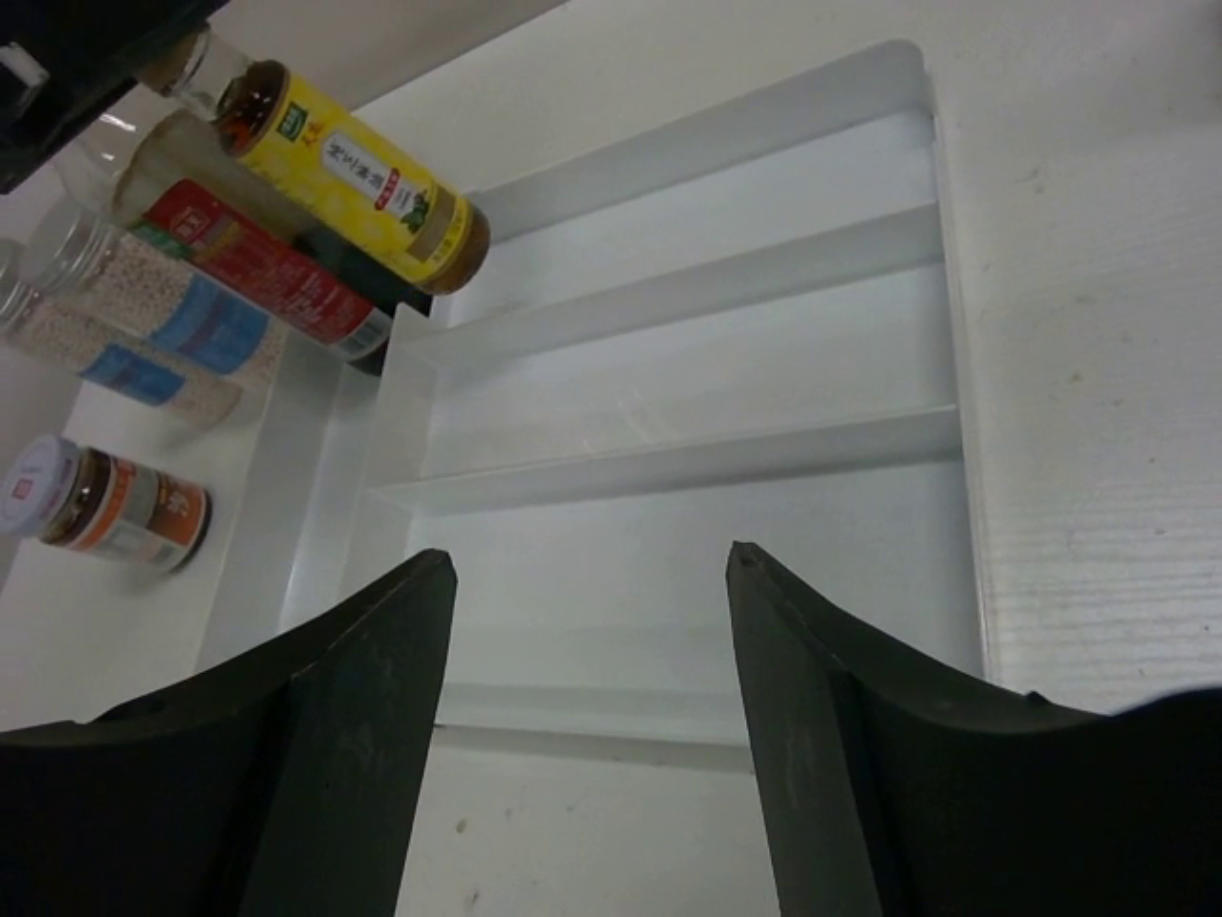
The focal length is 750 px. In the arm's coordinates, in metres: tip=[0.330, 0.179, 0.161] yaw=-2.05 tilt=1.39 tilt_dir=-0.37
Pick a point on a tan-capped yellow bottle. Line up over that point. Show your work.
Tan-capped yellow bottle: at (277, 125)
Going straight down, the gripper lands at: (814, 682)
Offset right in the image ≈ -0.111 m
Offset up in the image ≈ 0.173 m
Image right, in the arm's axes = (cos(yaw), sin(yaw)) = (cos(-2.05), sin(-2.05)) = (-0.461, -0.887)
Image up, in the arm's axes = (-sin(yaw), cos(yaw)) = (0.887, -0.461)
Move = offset right · image right + offset up · image up = -0.111 · (-0.461, -0.887) + 0.173 · (0.887, -0.461) = (0.205, 0.019) m
Target = tip + move = (0.330, 0.179) + (0.205, 0.019) = (0.535, 0.198) m
Length of the move = √(0.205² + 0.019²) = 0.206 m
Lined up before the move (within 0.02 m)? 0.206 ≥ 0.02, so no
